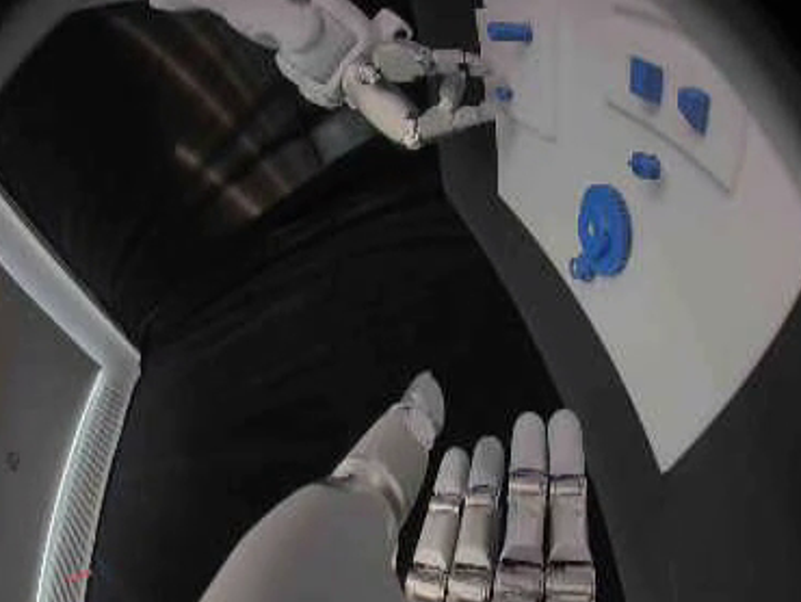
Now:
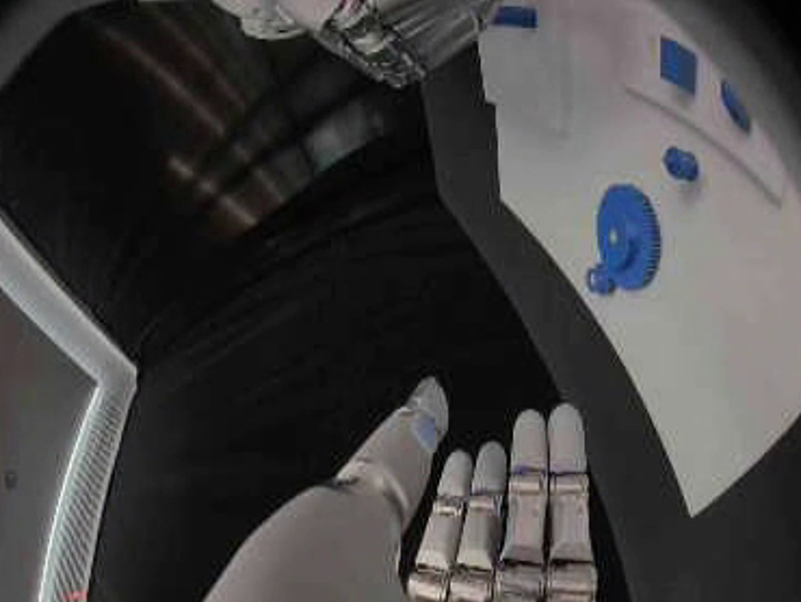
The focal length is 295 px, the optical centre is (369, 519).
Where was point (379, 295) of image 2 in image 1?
[382, 287]
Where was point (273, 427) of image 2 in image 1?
[276, 413]
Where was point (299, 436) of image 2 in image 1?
[301, 421]
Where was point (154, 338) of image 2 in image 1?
[158, 325]
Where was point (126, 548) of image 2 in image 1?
[127, 531]
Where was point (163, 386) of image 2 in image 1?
[166, 372]
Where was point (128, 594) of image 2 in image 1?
[129, 576]
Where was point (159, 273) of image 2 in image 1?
[163, 261]
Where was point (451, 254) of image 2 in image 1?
[452, 249]
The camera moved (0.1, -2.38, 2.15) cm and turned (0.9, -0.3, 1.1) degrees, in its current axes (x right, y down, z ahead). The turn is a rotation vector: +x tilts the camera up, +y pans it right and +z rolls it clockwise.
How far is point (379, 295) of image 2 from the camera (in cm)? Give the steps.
Same point in image 1: (382, 287)
Lens distortion: too large to triangulate
Estimated depth ≈ 97.7 cm
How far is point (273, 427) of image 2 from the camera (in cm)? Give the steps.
Same point in image 1: (276, 413)
Lens distortion: too large to triangulate
Estimated depth ≈ 95.6 cm
